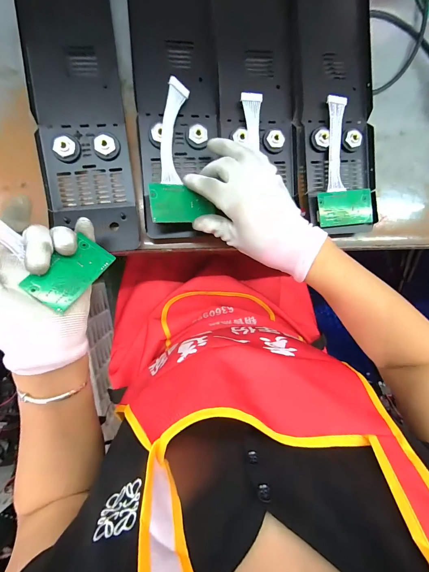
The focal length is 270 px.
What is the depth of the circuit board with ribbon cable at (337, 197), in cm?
35.1
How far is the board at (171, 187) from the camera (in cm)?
30.5
